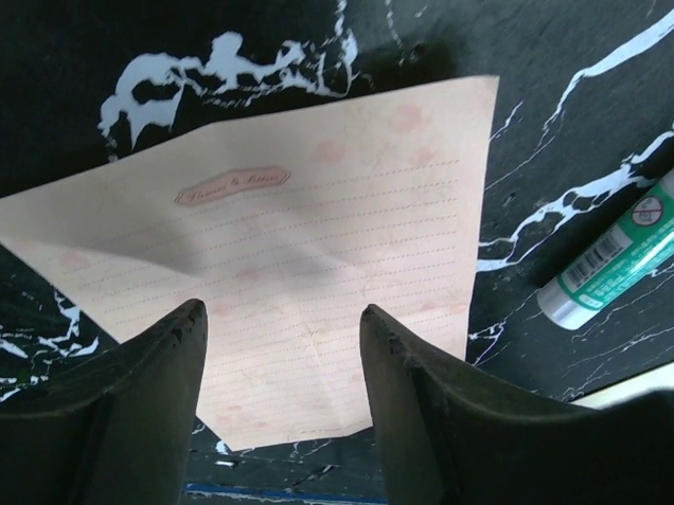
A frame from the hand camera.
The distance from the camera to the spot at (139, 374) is 8 cm.
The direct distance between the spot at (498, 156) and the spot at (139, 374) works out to 12 cm.
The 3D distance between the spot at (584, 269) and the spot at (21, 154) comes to 19 cm.
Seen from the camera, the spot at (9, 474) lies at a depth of 5 cm.
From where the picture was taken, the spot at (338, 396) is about 24 cm away.
